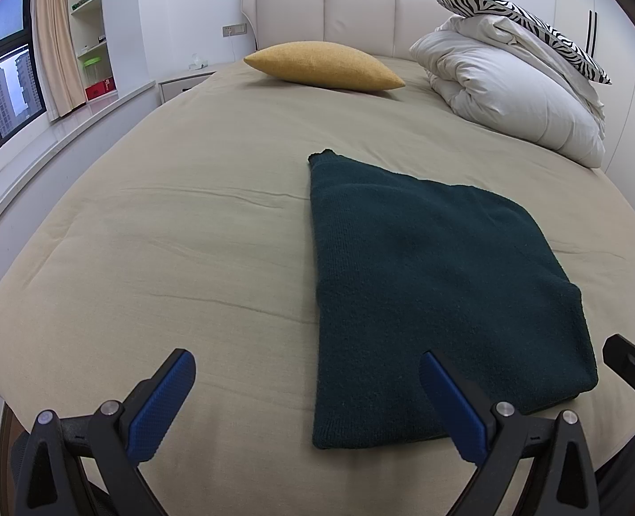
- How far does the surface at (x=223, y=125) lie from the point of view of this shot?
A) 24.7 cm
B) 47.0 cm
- B)
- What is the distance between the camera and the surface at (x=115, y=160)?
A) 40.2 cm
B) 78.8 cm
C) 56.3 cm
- A)
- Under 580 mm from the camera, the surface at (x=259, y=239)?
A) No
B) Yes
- B)
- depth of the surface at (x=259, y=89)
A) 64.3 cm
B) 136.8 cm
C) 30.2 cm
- A)
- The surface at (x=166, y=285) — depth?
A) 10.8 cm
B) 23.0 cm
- B)
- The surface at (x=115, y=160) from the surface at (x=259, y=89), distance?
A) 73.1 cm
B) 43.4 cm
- B)
